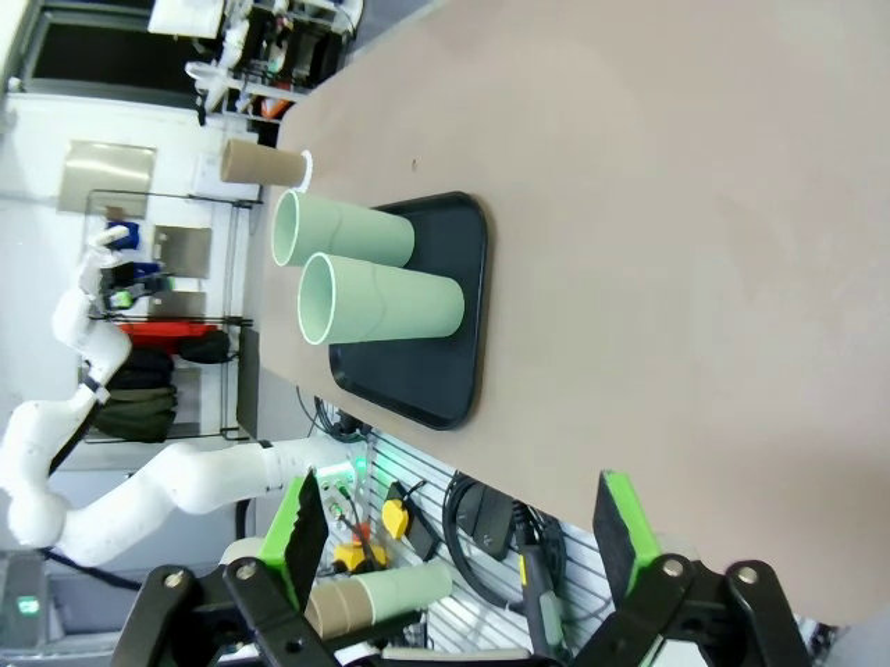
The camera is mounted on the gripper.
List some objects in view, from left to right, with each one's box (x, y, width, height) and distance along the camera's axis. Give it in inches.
1. black backpack: [107, 347, 67, 43]; 137.3 in
2. red bag: [120, 321, 97, 33]; 140.8 in
3. black backpack: [178, 329, 58, 35]; 149.7 in
4. brown cardboard cup: [220, 139, 86, 47]; 32.0 in
5. light green cup: [271, 189, 143, 78]; 20.5 in
6. light green cup: [298, 253, 166, 92]; 17.0 in
7. brown cardboard cup: [305, 579, 68, 60]; 25.6 in
8. black tray: [330, 192, 158, 239]; 23.2 in
9. yellow plug: [334, 543, 54, 30]; 36.1 in
10. yellow plug: [381, 499, 29, 40]; 33.6 in

